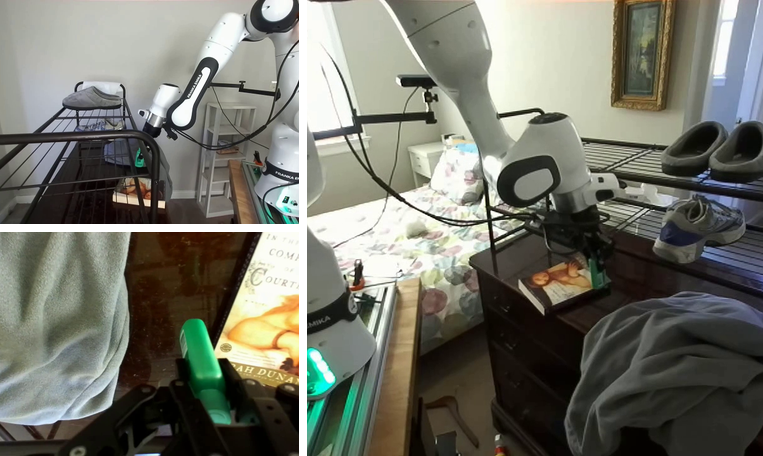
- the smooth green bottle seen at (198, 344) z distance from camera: 164 mm.
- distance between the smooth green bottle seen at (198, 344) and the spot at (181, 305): 102 mm.
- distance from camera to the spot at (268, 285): 207 mm.
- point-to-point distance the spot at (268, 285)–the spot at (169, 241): 101 mm.
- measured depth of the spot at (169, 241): 218 mm.
